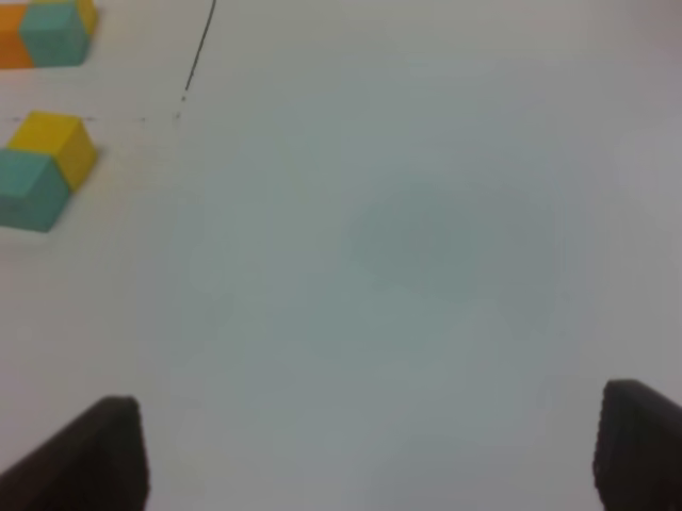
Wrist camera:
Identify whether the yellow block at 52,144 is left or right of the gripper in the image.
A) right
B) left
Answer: B
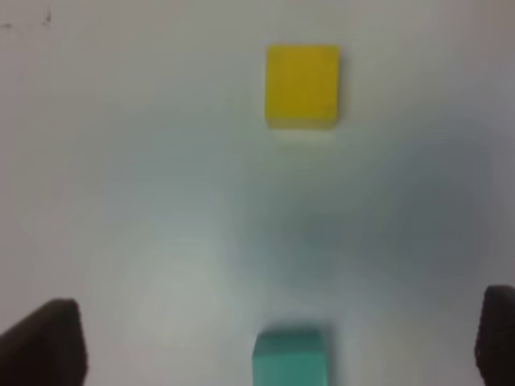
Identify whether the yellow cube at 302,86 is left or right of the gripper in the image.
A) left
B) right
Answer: B
